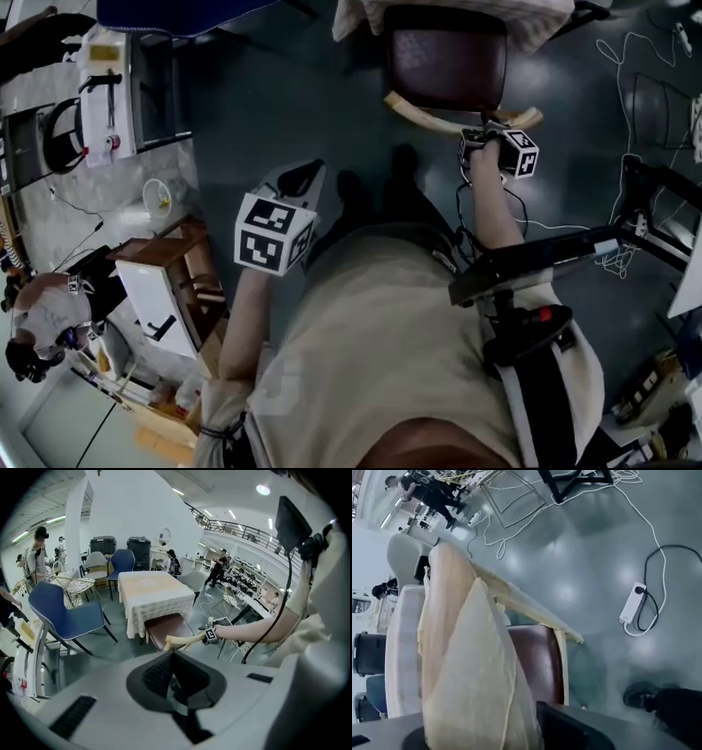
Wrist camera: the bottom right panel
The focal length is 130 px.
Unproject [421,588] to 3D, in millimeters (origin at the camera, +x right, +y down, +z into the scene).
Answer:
(-320, -80, 349)

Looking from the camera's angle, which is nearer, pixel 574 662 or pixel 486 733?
pixel 486 733

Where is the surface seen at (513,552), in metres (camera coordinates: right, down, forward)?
(-0.098, -0.480, 1.100)

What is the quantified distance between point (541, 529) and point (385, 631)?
2.507 meters

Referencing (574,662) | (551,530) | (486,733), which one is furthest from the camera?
(551,530)

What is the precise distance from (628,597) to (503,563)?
3.042 feet

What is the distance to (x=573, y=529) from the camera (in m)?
0.867

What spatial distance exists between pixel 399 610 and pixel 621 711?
0.924 m

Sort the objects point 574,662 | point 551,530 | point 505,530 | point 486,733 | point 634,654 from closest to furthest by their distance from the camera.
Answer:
point 486,733
point 634,654
point 574,662
point 551,530
point 505,530

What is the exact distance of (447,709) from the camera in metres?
0.046

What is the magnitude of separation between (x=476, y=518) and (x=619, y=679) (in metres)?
2.342

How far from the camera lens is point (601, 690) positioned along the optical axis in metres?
0.517

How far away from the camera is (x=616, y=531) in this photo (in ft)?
2.324

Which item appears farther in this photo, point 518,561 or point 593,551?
point 518,561

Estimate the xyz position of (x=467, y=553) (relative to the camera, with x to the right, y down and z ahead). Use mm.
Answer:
(-702, -726, 1549)

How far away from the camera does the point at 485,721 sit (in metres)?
0.050

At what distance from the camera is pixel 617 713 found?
44.4 cm

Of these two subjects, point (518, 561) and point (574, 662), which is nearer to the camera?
point (574, 662)

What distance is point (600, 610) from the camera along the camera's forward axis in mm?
645

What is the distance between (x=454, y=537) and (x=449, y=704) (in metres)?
2.622

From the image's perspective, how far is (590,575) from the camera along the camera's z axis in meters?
0.726

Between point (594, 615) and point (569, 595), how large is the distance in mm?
179

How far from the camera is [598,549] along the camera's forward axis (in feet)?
2.428
